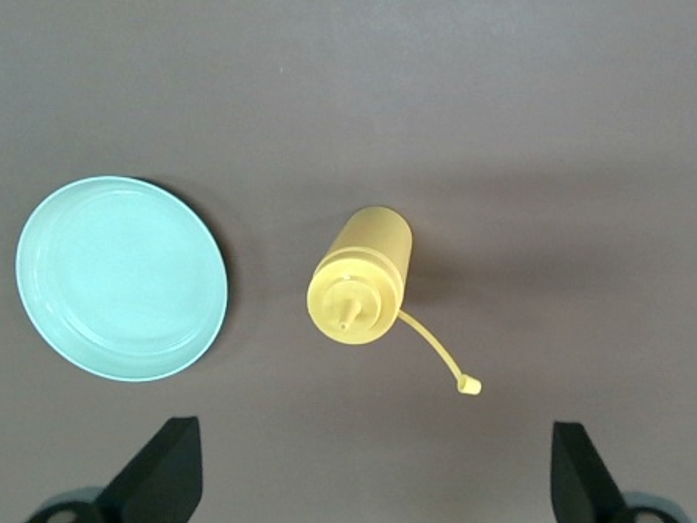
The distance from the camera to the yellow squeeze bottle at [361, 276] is 0.39m.
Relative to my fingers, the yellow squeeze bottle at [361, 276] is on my left.
